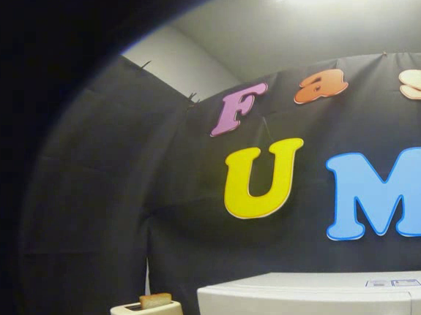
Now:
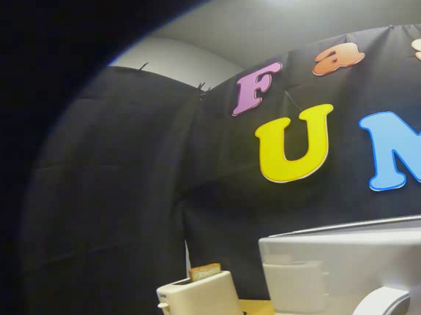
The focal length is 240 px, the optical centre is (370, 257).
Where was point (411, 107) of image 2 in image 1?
[383, 149]
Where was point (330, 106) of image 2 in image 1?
[301, 141]
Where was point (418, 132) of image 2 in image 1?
[384, 179]
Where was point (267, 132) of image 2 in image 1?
[237, 161]
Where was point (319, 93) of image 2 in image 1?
[294, 125]
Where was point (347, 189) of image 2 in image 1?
[306, 233]
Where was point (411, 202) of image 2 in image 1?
[368, 254]
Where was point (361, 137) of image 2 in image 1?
[326, 179]
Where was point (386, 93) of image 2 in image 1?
[360, 131]
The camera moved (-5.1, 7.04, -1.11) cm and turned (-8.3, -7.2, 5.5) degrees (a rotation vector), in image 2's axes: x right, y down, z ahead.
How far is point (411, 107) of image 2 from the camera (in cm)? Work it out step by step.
In image 1: (383, 149)
Lens distortion: too large to triangulate
Depth by eye: about 59.6 cm
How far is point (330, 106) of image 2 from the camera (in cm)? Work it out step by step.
In image 1: (301, 141)
Lens distortion: too large to triangulate
Depth by eye: about 65.4 cm
